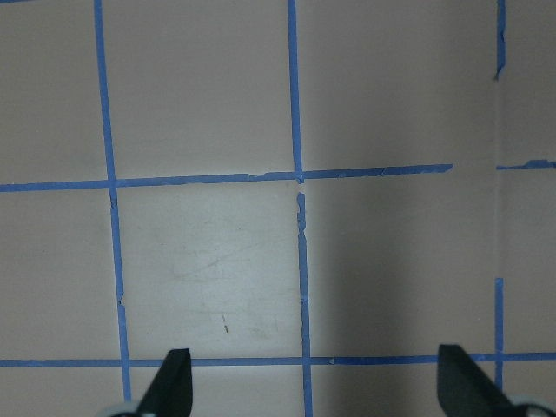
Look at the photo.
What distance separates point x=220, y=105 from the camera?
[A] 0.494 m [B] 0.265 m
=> [A] 0.494 m
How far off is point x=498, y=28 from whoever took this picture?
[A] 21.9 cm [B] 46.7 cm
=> [B] 46.7 cm
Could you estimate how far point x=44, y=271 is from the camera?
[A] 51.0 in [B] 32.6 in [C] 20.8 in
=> [C] 20.8 in
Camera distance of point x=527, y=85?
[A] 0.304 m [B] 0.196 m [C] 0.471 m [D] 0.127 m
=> [C] 0.471 m
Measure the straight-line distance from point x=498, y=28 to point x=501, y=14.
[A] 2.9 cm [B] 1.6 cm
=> [B] 1.6 cm
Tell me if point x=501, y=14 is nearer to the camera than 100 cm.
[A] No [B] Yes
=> [B] Yes
